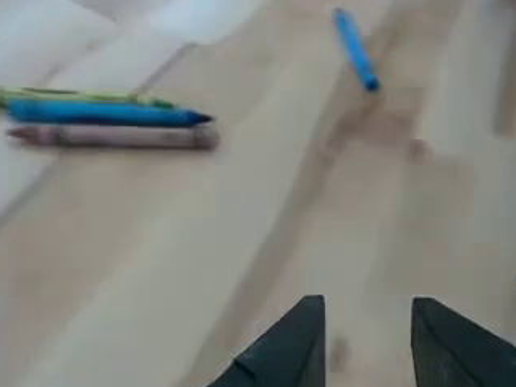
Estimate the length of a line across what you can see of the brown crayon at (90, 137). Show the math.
True size ≈ 9.2 cm
Edges: (13, 137), (219, 137)
Size in pixels = 219 - 13 = 206 px
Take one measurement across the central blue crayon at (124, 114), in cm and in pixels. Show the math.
True size ≈ 9.1 cm
Edges: (8, 110), (210, 117)
Size in pixels = sqrt((210 - 8)^2 + (117 - 110)^2) = 202 px
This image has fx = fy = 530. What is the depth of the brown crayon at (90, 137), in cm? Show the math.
Distance from the camera = focal length * true size / size in pixels = 530 * 9.2 / 206 = 23.7 cm
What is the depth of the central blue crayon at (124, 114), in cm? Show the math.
Distance from the camera = focal length * true size / size in pixels = 530 * 9.1 / 202 = 23.9 cm
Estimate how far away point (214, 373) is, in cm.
19.0
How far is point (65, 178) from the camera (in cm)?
22.6
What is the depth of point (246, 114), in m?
0.28
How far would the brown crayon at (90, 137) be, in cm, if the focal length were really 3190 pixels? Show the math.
Distance from the camera = focal length * true size / size in pixels = 3190 * 9.2 / 206 = 142.5 cm
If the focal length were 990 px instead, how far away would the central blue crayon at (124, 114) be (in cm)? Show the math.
Distance from the camera = focal length * true size / size in pixels = 990 * 9.1 / 202 = 44.6 cm
